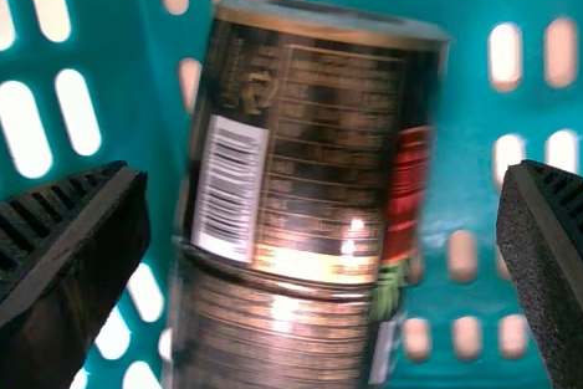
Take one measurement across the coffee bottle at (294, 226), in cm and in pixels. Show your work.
True size ≈ 5.4 cm
Endpoints: (178, 206), (411, 246)
Apparent size = √((411 - 178)² + (246 - 206)²) = 236 px
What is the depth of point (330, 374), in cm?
10.6
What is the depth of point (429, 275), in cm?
18.6
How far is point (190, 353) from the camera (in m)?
0.109
